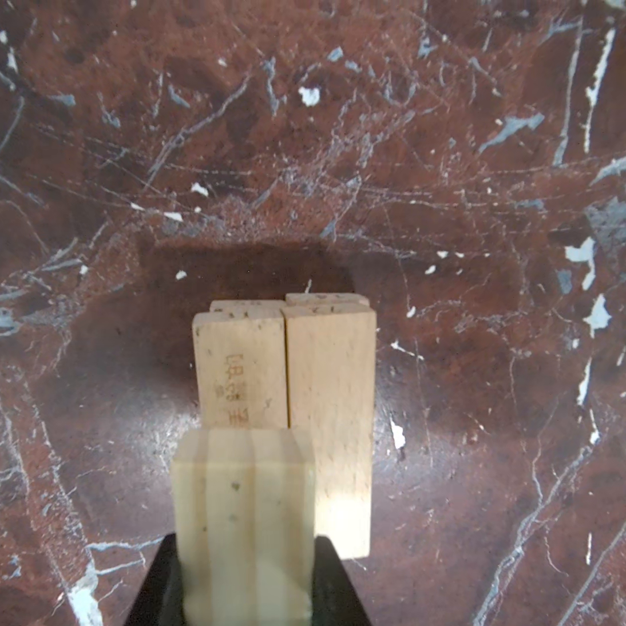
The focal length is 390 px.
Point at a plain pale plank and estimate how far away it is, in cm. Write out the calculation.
Position in the image: (241, 472)
Endpoints: (178, 557), (313, 557)
Size in pixels = 313 - 178 = 135 px
True size ~ 2.8 cm
Depth = focal length * true size / size in pixels = 390 * 2.8 / 135 = 8.1 cm
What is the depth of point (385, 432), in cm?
14.7
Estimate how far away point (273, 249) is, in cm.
12.7
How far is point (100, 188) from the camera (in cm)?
11.9
